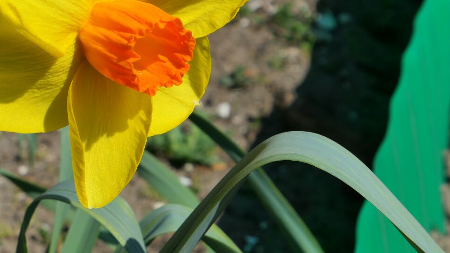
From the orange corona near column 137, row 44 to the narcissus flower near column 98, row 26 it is 11 mm.
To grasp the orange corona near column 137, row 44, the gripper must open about 28 mm.
